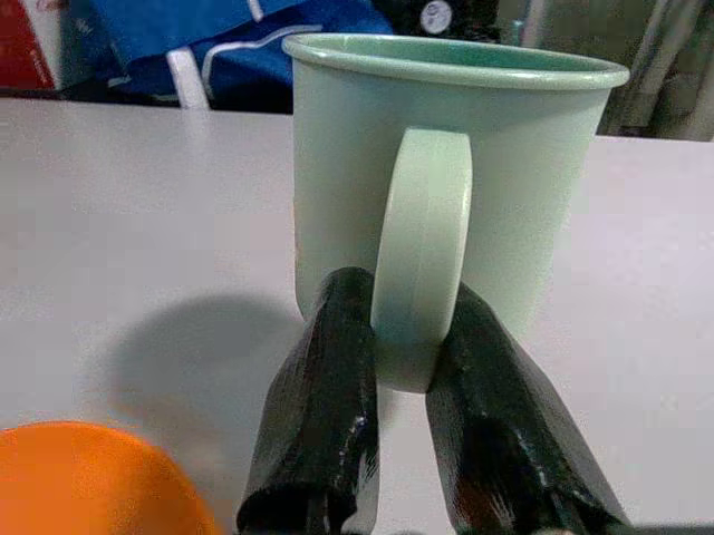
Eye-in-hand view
<question>Looking at this photo, is the spot at pixel x=404, y=81 or the spot at pixel x=29, y=88 farther from where the picture was taken? Reply in plain English.</question>
<answer>The spot at pixel x=29, y=88 is the more distant one.</answer>
<question>camera to the spot at pixel x=461, y=486 distance pls
Reply in plain English.</question>
<answer>About 6.6 cm from the camera.</answer>
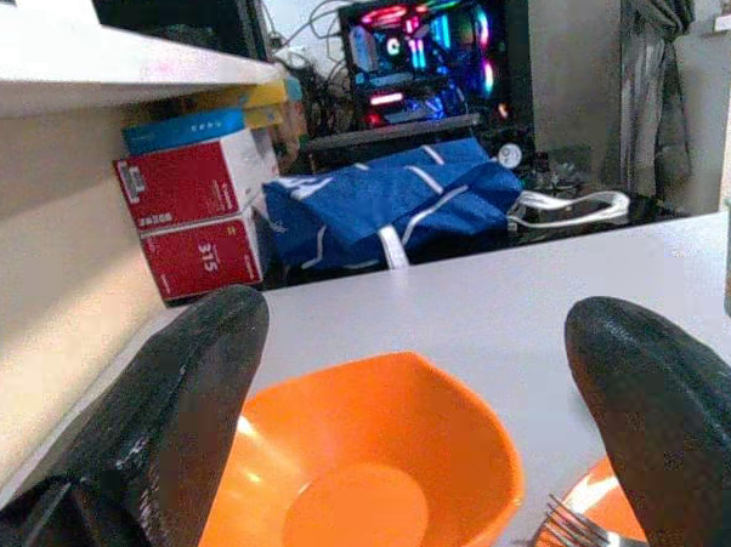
<question>Looking at this photo, is the spot at pixel x=298, y=423 or the spot at pixel x=34, y=203 farther from where the picture was taken? Reply in plain English.</question>
<answer>The spot at pixel x=34, y=203 is the more distant one.</answer>
<question>camera to the spot at pixel x=107, y=318 distance pls
Reply in plain English.</question>
<answer>About 58.9 cm from the camera.</answer>
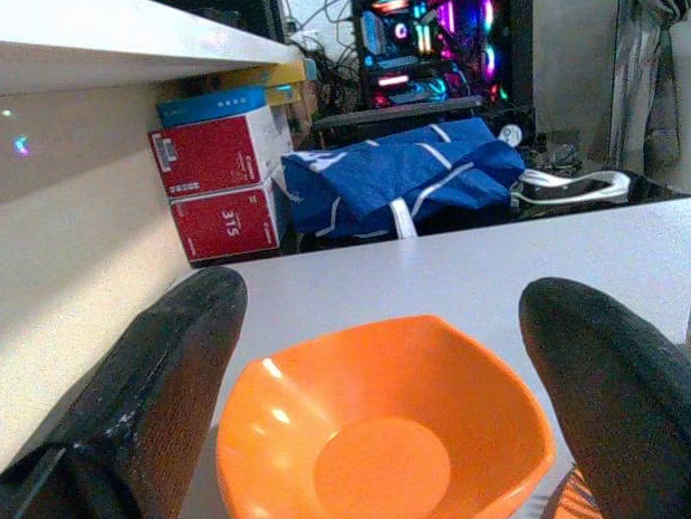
<question>Looking at this photo, is the spot at pixel x=410, y=113 or the spot at pixel x=207, y=288 farther from where the picture was taken? Reply in plain English.</question>
<answer>The spot at pixel x=410, y=113 is the more distant one.</answer>
<question>camera to the spot at pixel x=540, y=284 distance pls
Reply in plain English.</question>
<answer>About 9.4 cm from the camera.</answer>
